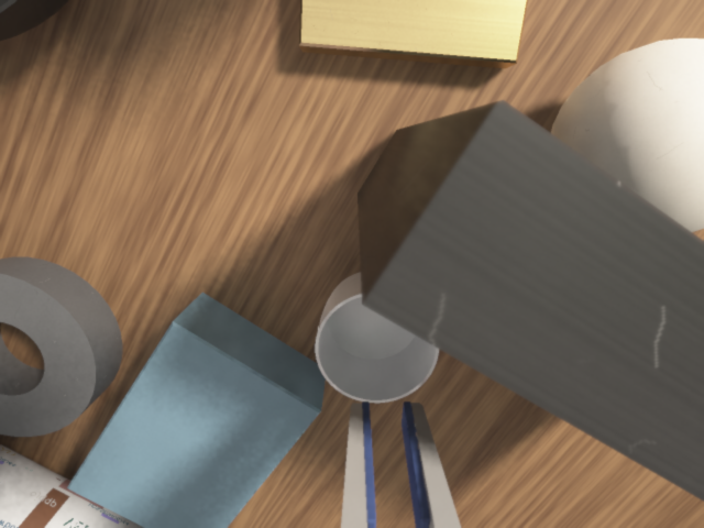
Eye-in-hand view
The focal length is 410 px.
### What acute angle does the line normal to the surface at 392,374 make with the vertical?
87°

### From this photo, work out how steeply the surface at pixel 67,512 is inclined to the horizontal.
80°

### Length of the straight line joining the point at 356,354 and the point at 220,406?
2.3 inches

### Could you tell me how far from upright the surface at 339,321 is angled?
90°

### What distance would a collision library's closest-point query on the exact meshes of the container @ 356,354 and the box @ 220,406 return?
0.4 inches

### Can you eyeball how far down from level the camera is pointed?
73°

